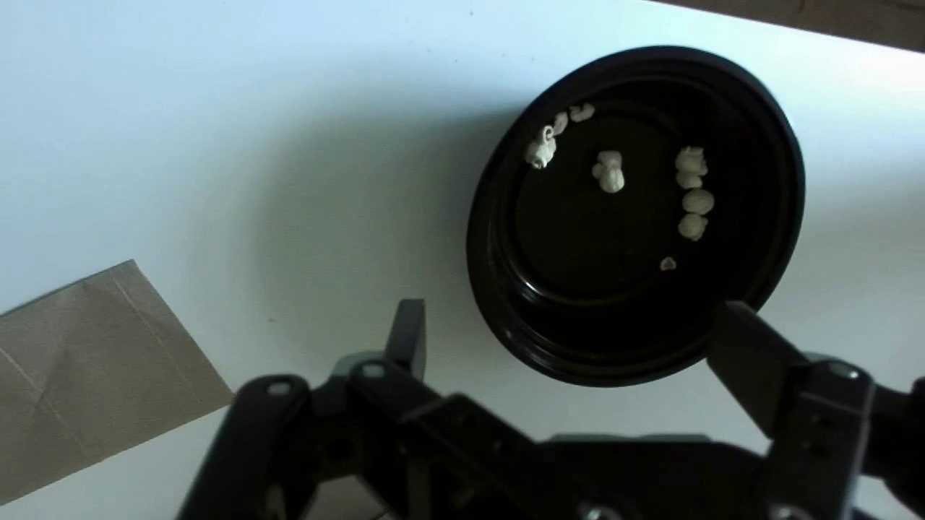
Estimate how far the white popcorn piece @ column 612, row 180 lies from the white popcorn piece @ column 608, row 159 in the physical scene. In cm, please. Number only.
1.2
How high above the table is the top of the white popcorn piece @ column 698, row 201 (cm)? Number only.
1.7
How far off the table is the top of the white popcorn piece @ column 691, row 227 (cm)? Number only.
1.8
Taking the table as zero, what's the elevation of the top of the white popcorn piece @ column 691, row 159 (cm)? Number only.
1.9
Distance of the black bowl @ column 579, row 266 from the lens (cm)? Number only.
32.7
